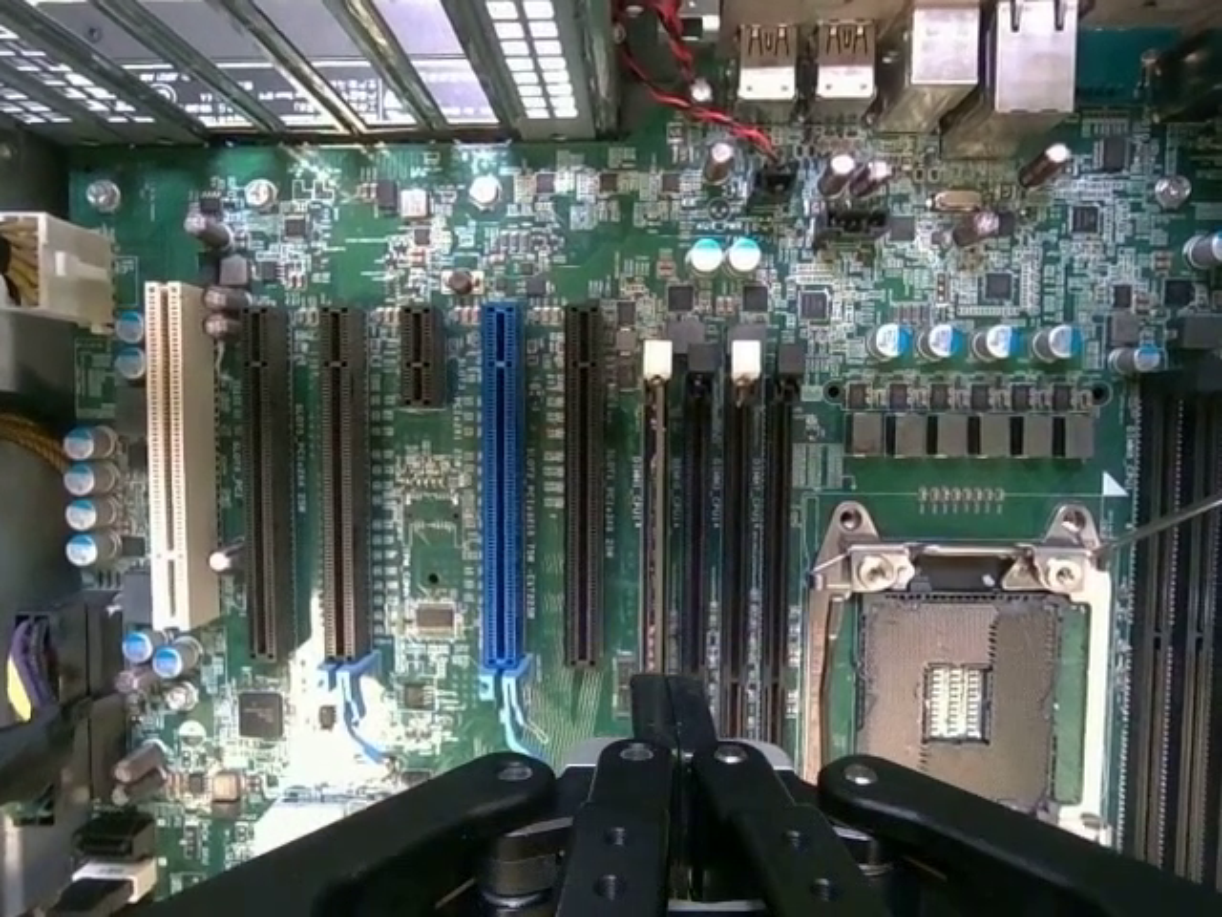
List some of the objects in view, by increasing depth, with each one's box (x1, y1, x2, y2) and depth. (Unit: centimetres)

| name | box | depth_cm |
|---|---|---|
| red cable | [621, 48, 779, 160] | 16.4 |
| white power connector | [0, 212, 115, 331] | 17.5 |
| green motherboard | [73, 107, 1216, 894] | 19.0 |

